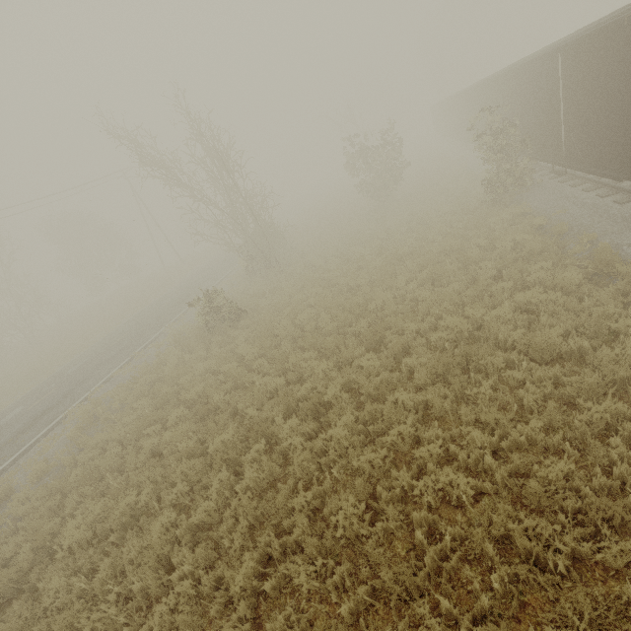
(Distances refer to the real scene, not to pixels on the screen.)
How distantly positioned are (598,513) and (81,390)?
18.1m

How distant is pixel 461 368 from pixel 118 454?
1005 centimetres

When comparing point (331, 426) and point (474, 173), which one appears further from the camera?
point (474, 173)

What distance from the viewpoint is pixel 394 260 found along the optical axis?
13906 millimetres

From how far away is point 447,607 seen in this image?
386cm

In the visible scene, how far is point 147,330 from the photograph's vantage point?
19.3 m

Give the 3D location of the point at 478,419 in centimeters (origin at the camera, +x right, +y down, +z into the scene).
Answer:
(317, 202, 613)

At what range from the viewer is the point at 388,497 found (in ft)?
16.7

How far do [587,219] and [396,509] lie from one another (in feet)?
35.6

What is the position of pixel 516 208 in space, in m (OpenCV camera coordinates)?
(8.10, -4.32, 12.73)

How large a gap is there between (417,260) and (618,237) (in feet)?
19.1

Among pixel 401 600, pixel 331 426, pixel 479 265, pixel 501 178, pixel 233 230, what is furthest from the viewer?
pixel 233 230

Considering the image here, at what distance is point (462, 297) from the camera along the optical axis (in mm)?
9672

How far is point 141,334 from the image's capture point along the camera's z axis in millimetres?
19062

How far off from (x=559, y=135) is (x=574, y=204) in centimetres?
252

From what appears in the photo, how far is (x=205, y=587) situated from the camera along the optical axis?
5043 millimetres

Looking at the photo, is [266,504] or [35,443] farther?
[35,443]

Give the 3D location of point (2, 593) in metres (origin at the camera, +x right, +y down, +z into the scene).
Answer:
(-6.65, 5.89, 6.70)

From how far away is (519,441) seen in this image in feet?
17.4

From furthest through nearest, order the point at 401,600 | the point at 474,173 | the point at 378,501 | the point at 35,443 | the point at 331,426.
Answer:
the point at 474,173 → the point at 35,443 → the point at 331,426 → the point at 378,501 → the point at 401,600

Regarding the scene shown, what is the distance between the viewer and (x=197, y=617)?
4.94 m

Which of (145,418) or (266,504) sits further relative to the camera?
(145,418)
